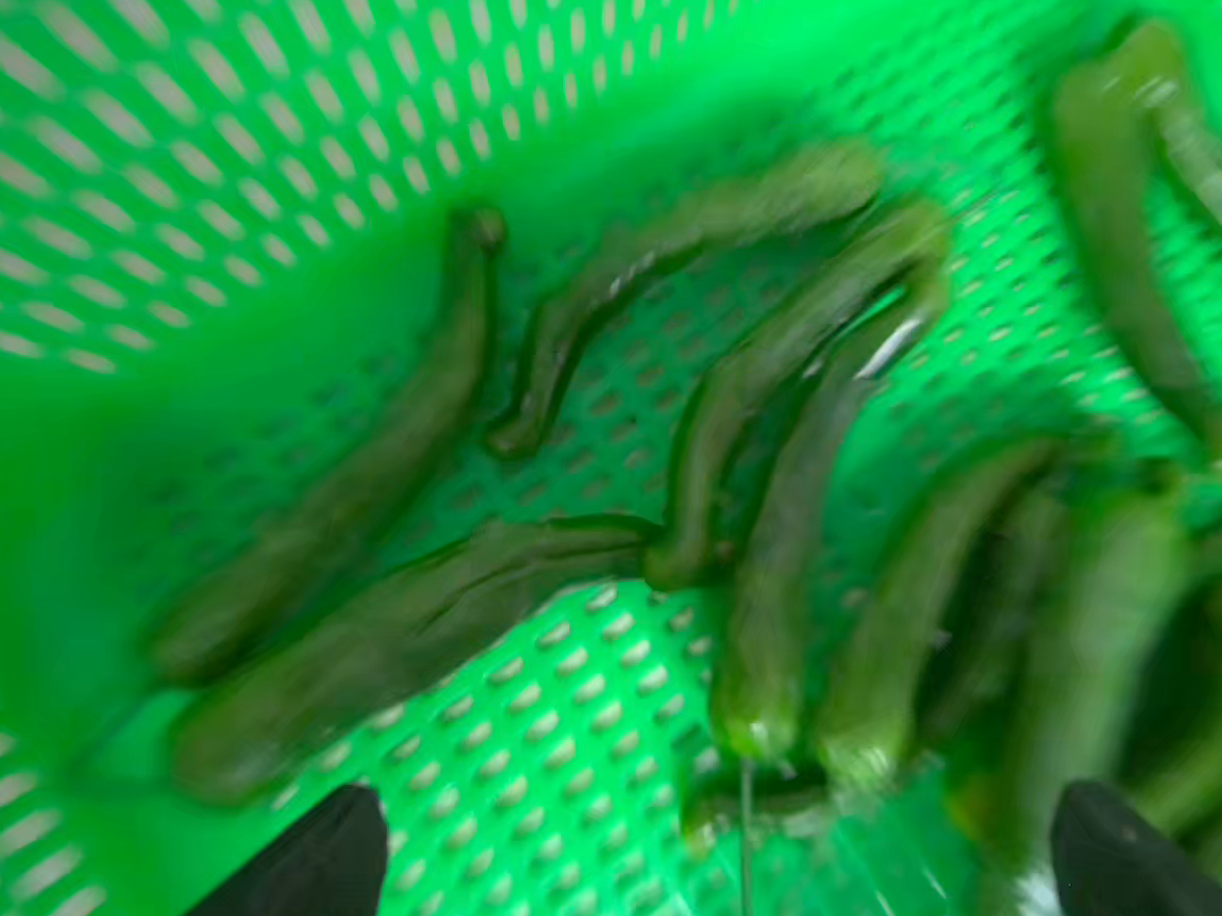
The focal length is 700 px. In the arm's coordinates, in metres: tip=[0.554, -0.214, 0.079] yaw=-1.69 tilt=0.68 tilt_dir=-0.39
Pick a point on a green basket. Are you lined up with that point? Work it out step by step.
Green basket: pixel (116, 78)
Spot straight below the gripper: (651, 726)
Offset right in the image: about -0.084 m
Offset up in the image: about 0.095 m
Image right, in the arm's axes = (cos(yaw), sin(yaw)) = (cos(-1.69), sin(-1.69)) = (-0.119, -0.993)
Image up, in the arm's axes = (-sin(yaw), cos(yaw)) = (0.993, -0.119)
Move = offset right * image right + offset up * image up = -0.084 * (-0.119, -0.993) + 0.095 * (0.993, -0.119) = (0.104, 0.072) m
Goal = tip + move = (0.554, -0.214) + (0.104, 0.072) = (0.658, -0.142) m
Distance to move = sqrt(0.104^2 + 0.072^2) = 0.126 m
Lined up (within 0.02 m)? 0.126 >= 0.02, so no
